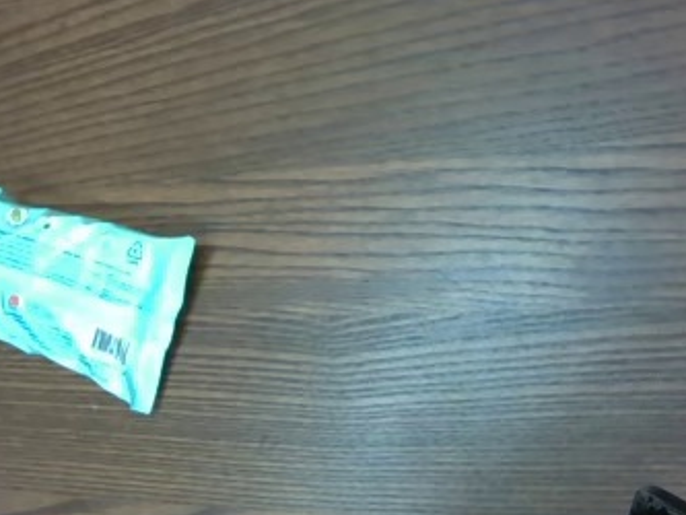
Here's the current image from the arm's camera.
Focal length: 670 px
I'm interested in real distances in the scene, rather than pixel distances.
What's the length of the vector from the point at (x=141, y=297) to the point at (x=419, y=188)? A rough figure will do.
Answer:
6 inches
Does the point at (x=141, y=297) fall at a range of less than 20 inches from the camera?
Answer:
Yes
Can you tell how far the point at (x=38, y=355) is from the camera? A rough figure will do.
Answer:
14 inches
need distance the point at (x=130, y=198) to the point at (x=38, y=355)
A rough figure will do.
Answer:
4 inches
What's the depth to the point at (x=419, y=188)? A rough figure will do.
Answer:
13 inches
